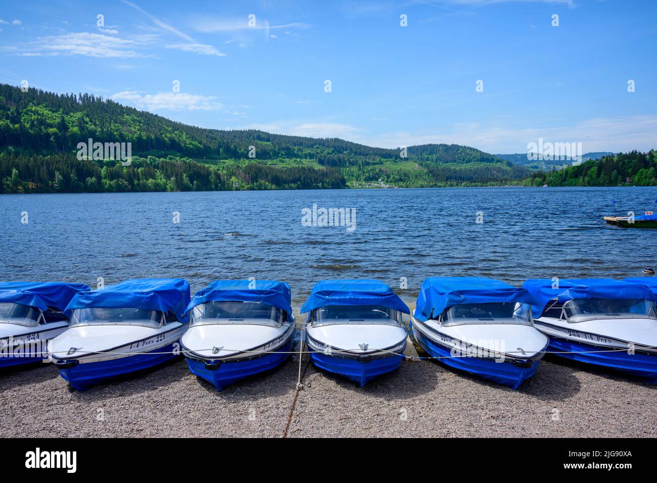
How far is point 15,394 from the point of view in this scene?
454 inches

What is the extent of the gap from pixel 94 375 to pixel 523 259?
3257cm

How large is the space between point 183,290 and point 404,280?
16.8 meters

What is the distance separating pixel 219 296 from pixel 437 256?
2651cm

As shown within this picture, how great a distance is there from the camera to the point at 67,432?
32.0ft

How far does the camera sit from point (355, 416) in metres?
10.4

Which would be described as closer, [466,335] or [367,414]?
[367,414]

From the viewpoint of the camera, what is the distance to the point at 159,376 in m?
12.7

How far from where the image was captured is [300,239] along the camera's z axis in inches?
1906

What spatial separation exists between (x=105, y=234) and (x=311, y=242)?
26947mm

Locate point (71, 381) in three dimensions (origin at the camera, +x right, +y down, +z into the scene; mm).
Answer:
(-6975, 3799, 11492)

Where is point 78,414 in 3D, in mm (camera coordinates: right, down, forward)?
(-6253, 4309, 10594)

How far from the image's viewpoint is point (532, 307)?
14633 mm

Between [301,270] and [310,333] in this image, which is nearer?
[310,333]

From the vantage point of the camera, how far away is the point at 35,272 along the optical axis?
31609mm

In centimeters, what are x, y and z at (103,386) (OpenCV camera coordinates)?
(-637, 411, 1204)

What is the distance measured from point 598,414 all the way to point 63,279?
1234 inches

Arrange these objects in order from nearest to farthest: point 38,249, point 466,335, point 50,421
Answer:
point 50,421 < point 466,335 < point 38,249

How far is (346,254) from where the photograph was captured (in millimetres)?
38062

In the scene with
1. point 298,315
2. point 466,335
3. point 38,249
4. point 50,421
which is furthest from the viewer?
point 38,249

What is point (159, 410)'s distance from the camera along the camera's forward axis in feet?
35.2

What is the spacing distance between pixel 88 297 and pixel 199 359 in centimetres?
453
